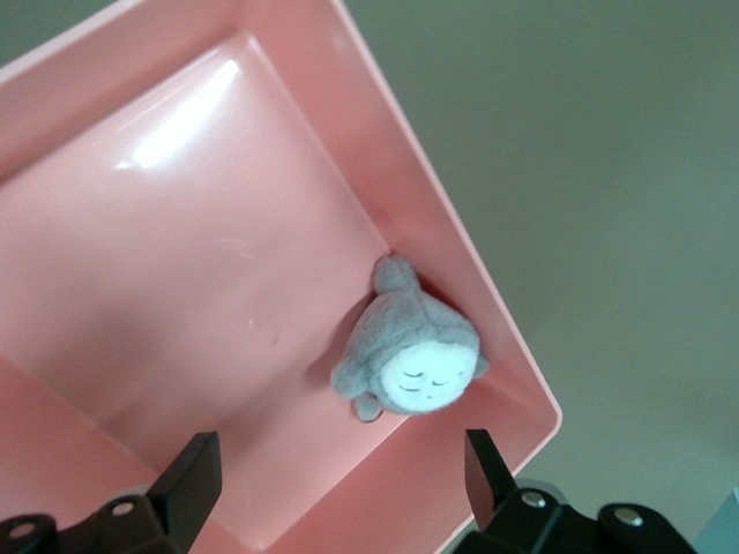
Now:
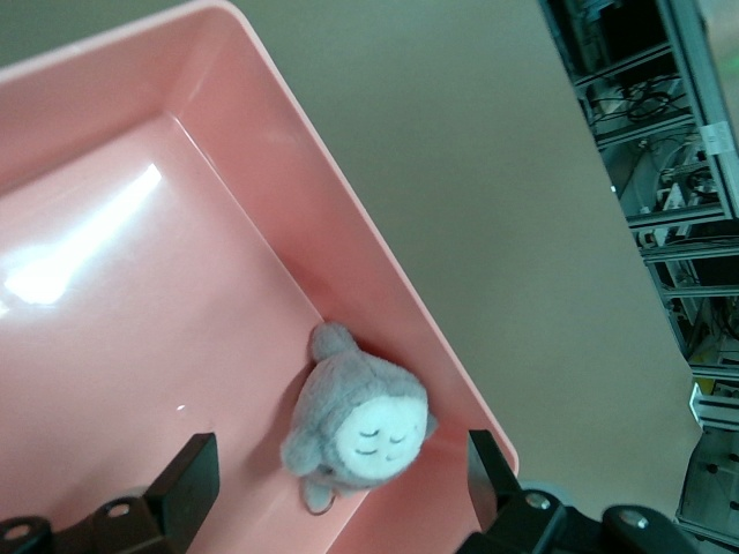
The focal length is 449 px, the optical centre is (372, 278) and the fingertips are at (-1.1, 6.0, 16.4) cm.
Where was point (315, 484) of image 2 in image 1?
[364, 401]
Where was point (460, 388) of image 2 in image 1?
[511, 344]
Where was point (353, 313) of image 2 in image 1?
[417, 250]
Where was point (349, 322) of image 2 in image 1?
[413, 258]
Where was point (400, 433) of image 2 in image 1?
[443, 377]
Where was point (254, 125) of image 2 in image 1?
[316, 43]
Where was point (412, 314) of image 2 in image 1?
[471, 270]
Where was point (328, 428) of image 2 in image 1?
[375, 364]
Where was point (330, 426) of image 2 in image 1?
[377, 362]
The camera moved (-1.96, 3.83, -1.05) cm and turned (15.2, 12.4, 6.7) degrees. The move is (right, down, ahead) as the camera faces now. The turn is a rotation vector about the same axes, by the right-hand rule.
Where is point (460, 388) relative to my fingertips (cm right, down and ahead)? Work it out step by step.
Match in image 1: (511, 344)
Lens distortion: small
With the camera's turn undone = (511, 344) rotated by (-15.2, -12.4, -6.7) degrees = (429, 456)
Shift in y = 456 − 388 = 68 px
Pixels from centre = 456 − 278 = 178 px
Depth = (focal length × move down − pixels from centre × move ahead) ÷ shift = (449 × 3.83 − 178 × (-1.05)) ÷ 68 = (1719.67 − (-186.9)) ÷ 68 = 1906.57 ÷ 68 = 28.0 cm
Right of the camera = (x − centre x) × depth ÷ focal length = (460 − 372) × 28.0 ÷ 449 = 5.5 cm
Down from the camera = (y − centre y) × depth ÷ focal length = (388 − 278) × 28.0 ÷ 449 = 6.9 cm
Offset = (right, down, depth) − fingertips = (5.5, 6.9, 28.0) − (-1.1, 6.0, 16.4) = (6.6, 0.9, 11.6) cm
Between the fingers? no
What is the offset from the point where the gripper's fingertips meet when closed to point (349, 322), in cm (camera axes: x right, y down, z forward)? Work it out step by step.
Match in image 1: (413, 258)
Lens distortion: small
With the camera's turn undone = (413, 258) rotated by (-15.2, -12.4, -6.7) degrees = (319, 380)
Shift in y = 380 − 322 = 58 px
Pixels from centre = 380 − 278 = 102 px
Depth = (focal length × move down − pixels from centre × move ahead) ÷ shift = (449 × 3.83 − 102 × (-1.05)) ÷ 58 = (1719.67 − (-107.1)) ÷ 58 = 1826.77 ÷ 58 = 31.5 cm
Right of the camera = (x − centre x) × depth ÷ focal length = (349 − 372) × 31.5 ÷ 449 = -1.6 cm
Down from the camera = (y − centre y) × depth ÷ focal length = (322 − 278) × 31.5 ÷ 449 = 3.1 cm
Offset = (right, down, depth) − fingertips = (-1.6, 3.1, 31.5) − (-1.1, 6.0, 16.4) = (-0.5, -2.9, 15.1) cm
Between the fingers? no
